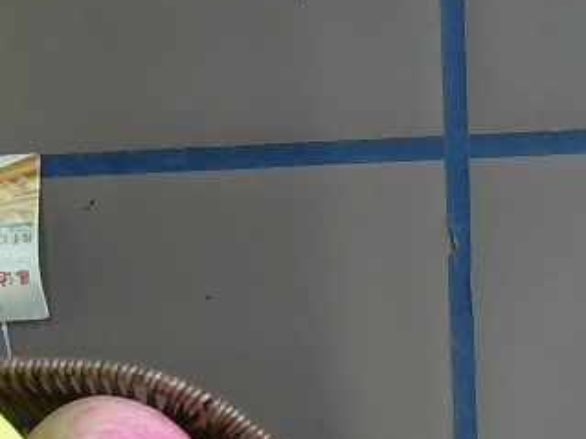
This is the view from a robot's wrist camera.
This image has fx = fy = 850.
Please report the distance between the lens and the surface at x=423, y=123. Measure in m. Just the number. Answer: 0.357
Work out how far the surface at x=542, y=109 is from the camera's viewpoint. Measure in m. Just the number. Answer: 0.349
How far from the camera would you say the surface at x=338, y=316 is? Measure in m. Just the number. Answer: 0.363
